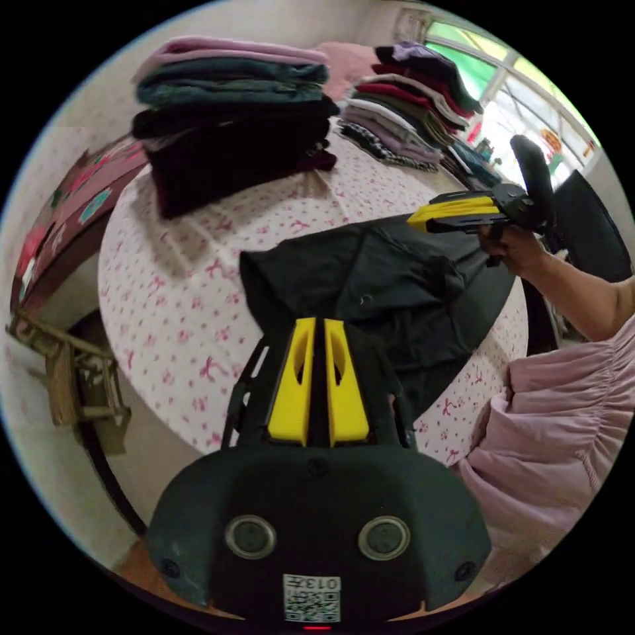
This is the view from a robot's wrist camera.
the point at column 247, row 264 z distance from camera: 23.8 centimetres
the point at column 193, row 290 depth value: 22.7 centimetres
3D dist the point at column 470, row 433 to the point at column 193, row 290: 53.5 centimetres
